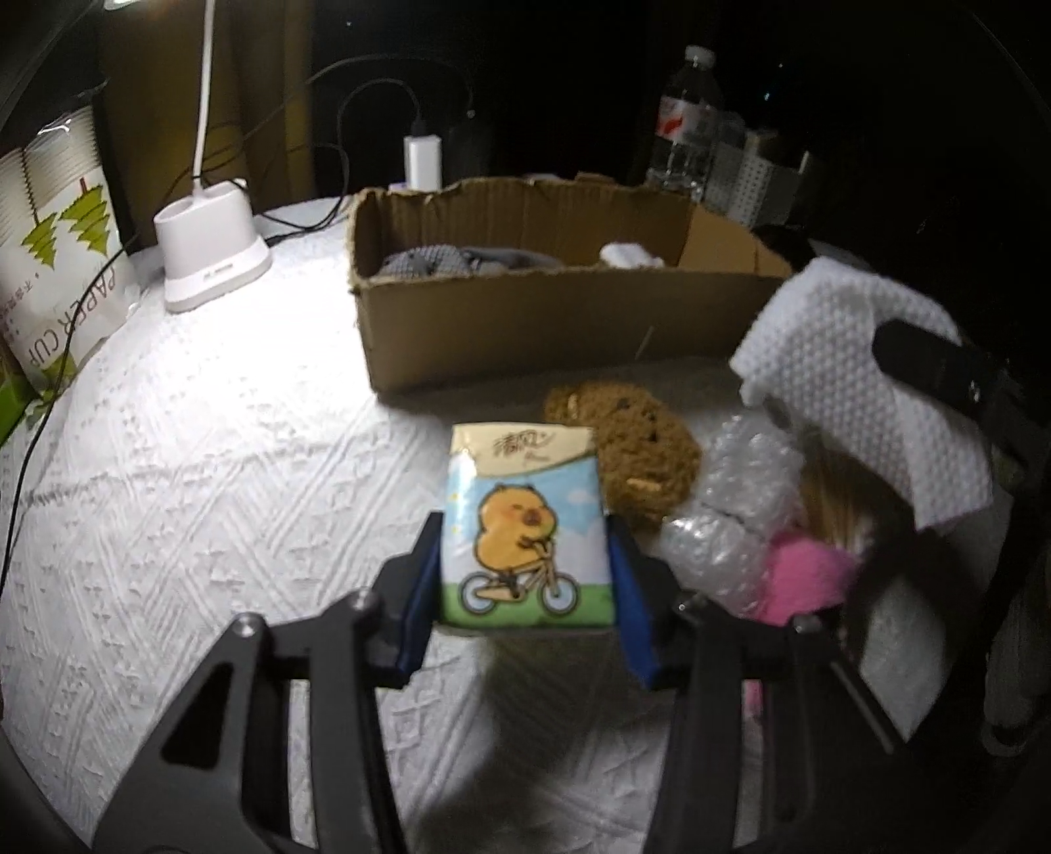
further back: the brown knitted toy @ (625,441) or the cardboard box @ (559,316): the cardboard box
sensor-to-tissue pack @ (526,526) distance: 10 centimetres
width of the tissue pack @ (526,526) in scene: 4 centimetres
